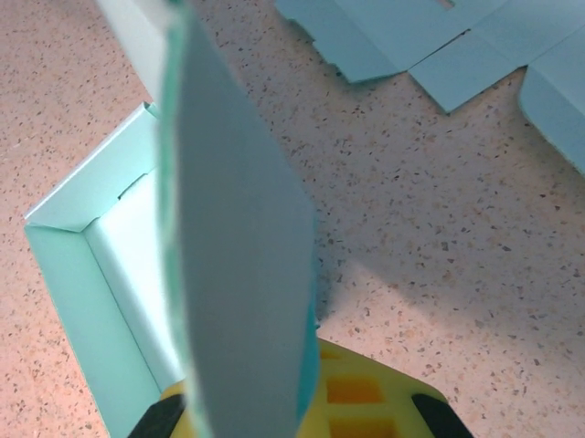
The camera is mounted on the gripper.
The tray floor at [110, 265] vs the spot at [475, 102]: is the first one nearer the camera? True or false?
False.
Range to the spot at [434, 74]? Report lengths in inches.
Roughly 7.9 in.
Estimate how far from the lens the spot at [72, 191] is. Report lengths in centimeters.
Roughly 20.7 cm.
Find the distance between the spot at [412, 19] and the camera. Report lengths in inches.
Roughly 8.5 in.
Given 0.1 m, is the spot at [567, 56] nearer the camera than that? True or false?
False.
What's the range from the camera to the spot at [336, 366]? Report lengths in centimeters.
Roughly 7.3 cm.
